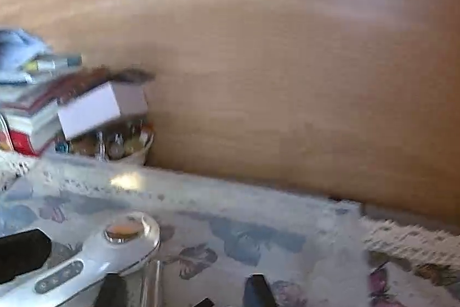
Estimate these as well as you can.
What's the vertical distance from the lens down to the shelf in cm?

21.3

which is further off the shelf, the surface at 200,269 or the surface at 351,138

surface at 351,138

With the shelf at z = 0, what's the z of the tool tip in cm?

10.2

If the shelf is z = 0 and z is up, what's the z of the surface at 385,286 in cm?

0.0

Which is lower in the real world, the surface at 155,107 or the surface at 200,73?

surface at 155,107

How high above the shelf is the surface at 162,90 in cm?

7.9

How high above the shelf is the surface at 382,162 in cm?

4.0

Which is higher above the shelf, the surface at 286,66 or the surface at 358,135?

surface at 286,66

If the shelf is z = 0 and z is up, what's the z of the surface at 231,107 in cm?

6.8

